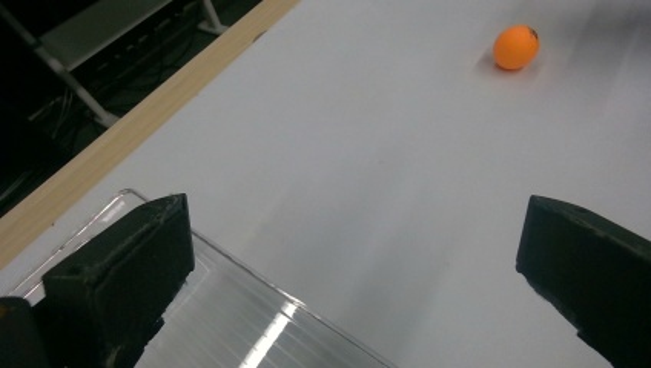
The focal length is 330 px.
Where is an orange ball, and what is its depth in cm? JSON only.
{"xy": [516, 45], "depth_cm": 31.3}
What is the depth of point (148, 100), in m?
0.47
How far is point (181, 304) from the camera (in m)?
0.26
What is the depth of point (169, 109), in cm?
43.5
